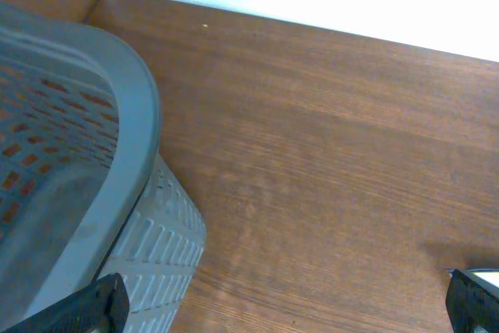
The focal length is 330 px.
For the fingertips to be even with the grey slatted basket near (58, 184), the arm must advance 29.4 cm.
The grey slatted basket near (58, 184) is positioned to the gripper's left.
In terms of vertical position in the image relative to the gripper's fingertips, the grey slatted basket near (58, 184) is further up.
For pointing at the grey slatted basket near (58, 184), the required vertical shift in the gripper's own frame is down.
